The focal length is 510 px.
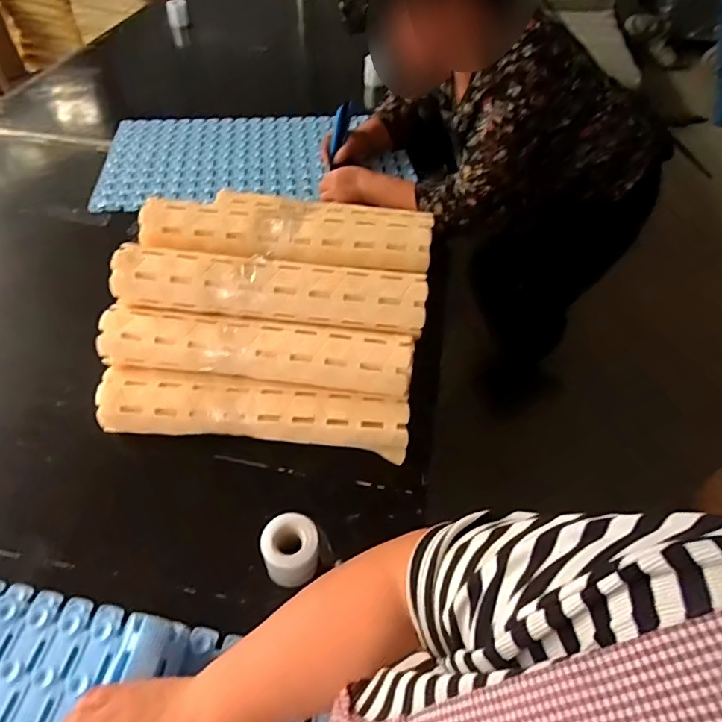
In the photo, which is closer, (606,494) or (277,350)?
(277,350)

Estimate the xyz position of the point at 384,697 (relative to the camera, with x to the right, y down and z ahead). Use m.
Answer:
(0.014, 0.196, 0.297)

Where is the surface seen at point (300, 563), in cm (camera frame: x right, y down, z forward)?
(-6.4, 21.7, 54.6)

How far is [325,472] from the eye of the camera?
679mm

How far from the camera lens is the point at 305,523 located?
1.837 ft

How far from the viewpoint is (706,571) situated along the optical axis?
19.9cm

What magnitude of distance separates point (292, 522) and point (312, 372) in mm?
186

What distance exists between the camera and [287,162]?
123.3cm

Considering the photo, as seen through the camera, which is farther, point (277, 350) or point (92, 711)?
point (277, 350)

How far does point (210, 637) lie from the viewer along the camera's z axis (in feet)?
1.73

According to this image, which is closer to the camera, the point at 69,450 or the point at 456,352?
the point at 69,450

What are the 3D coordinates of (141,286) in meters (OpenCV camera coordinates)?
(-0.282, -0.095, 0.655)

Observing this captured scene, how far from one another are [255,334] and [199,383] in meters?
0.10

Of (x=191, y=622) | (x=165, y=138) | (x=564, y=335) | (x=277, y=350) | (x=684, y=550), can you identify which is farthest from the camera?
(x=564, y=335)

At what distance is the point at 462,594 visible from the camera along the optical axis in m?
0.30

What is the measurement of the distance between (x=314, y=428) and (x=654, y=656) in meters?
0.51

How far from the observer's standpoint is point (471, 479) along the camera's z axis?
183.6cm

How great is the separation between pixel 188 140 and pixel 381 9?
2.061 ft

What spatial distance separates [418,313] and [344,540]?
0.30m

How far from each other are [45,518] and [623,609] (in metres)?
0.65

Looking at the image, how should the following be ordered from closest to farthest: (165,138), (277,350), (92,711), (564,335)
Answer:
(92,711) < (277,350) < (165,138) < (564,335)

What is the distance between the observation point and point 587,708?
19.0cm

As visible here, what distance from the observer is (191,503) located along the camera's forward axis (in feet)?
2.12
